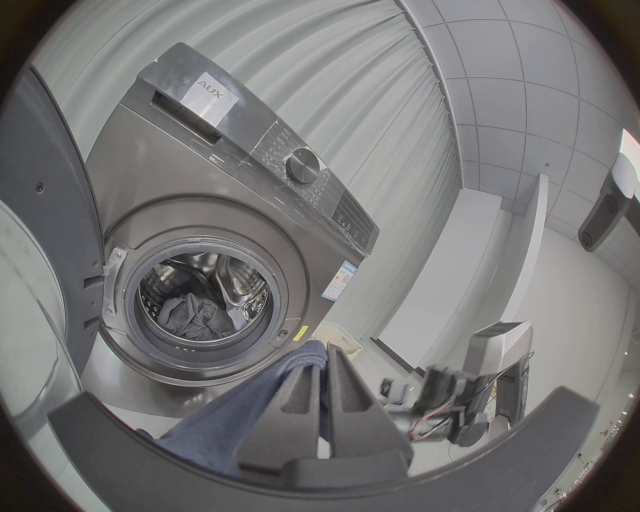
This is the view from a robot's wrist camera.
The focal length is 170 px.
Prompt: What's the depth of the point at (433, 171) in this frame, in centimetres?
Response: 154.9

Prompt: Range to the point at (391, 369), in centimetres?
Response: 173.6

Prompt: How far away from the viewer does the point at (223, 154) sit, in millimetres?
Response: 200

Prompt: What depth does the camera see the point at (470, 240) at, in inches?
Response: 79.0

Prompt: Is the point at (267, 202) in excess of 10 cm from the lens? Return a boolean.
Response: True

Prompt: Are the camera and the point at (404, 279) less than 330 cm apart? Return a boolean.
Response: True

